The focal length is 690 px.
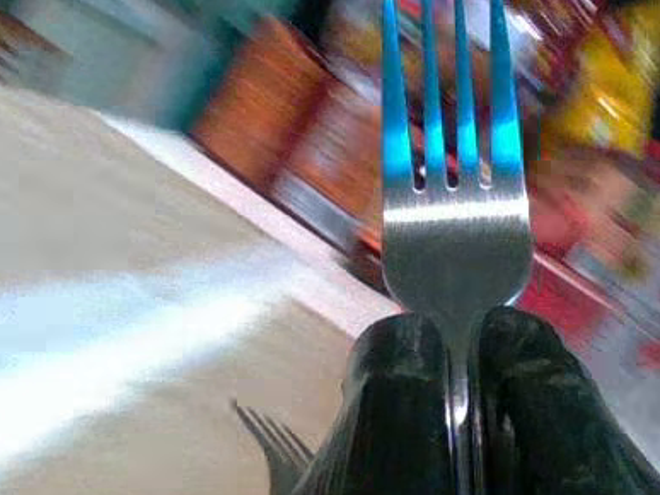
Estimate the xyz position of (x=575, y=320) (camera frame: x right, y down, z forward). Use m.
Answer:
(0.139, 0.041, 0.376)

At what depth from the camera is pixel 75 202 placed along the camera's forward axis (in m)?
0.285

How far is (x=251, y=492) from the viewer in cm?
15.9

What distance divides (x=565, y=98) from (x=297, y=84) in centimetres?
20.2

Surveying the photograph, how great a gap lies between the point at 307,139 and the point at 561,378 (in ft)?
1.550

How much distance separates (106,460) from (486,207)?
9.3 centimetres

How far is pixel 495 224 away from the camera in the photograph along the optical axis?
120mm

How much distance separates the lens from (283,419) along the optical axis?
0.203 meters

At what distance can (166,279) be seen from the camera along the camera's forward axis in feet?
0.855

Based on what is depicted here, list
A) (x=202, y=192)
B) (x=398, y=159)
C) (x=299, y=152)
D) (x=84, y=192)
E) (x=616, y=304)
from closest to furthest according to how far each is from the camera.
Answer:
1. (x=398, y=159)
2. (x=84, y=192)
3. (x=616, y=304)
4. (x=202, y=192)
5. (x=299, y=152)

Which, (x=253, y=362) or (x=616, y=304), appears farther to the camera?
(x=616, y=304)

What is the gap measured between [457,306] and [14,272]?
0.463 feet

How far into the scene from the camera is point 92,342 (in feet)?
0.614

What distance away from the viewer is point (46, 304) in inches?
7.63

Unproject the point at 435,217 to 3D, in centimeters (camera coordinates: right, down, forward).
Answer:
(1.9, -0.5, 12.2)

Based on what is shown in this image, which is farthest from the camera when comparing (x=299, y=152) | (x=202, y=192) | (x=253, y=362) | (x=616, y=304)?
(x=299, y=152)

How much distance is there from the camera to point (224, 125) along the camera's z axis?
0.562m

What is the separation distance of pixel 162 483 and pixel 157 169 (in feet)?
0.999

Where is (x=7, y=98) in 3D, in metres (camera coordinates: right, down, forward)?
(-0.165, -0.077, 0.376)

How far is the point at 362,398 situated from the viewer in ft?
0.233

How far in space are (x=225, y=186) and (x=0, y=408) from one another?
1.219 feet

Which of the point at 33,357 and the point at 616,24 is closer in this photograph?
the point at 33,357
